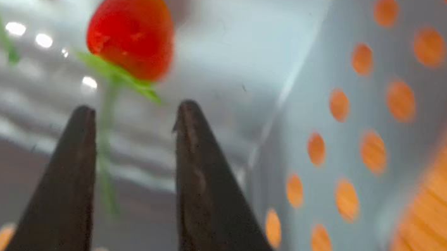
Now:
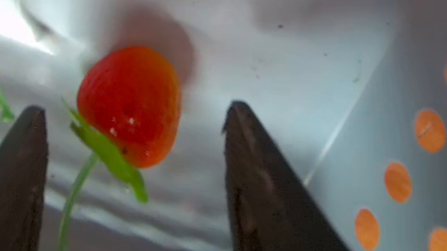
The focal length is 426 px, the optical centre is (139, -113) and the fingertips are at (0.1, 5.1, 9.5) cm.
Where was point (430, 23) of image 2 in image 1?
out of view
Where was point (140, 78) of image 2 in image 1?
[142, 6]
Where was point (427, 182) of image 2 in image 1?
[360, 99]
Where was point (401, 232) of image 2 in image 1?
[341, 144]
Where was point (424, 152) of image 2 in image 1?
[358, 76]
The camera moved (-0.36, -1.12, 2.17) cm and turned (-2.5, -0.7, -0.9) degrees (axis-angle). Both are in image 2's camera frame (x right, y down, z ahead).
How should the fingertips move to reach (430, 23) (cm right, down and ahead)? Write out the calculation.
Match in image 1: out of view, so can't triangulate
Depth by eye: about 10.2 cm
Right of the camera: about 7.0 cm
Down from the camera: about 3.0 cm
From the fingertips = (right, down, depth) - fingertips = (7.0, 3.0, 10.2) - (0.1, 5.1, 9.5) = (6.9, -2.1, 0.7) cm
Between the fingers? no
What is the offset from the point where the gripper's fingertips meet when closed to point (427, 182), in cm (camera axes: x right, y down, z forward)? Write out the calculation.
Match in image 1: (360, 99)
Lens distortion: small
With the camera's turn undone = (360, 99) rotated by (2.5, 0.7, 0.9) degrees = (359, 81)
Shift in y = 81 - 182 = -101 px
Pixels from centre = 81 - (-113) = 194 px
Depth = (focal length * move down - pixels from centre * move ahead) / shift = (426 * (-1.12) - 194 * 2.17) / (-101) = (-477.12 - 420.98) / (-101) = -898.1 / (-101) = 8.9 cm
Right of the camera: about 6.0 cm
Down from the camera: about 5.8 cm
From the fingertips = (right, down, depth) - fingertips = (6.0, 5.8, 8.9) - (0.1, 5.1, 9.5) = (5.9, 0.7, -0.6) cm
Between the fingers? no
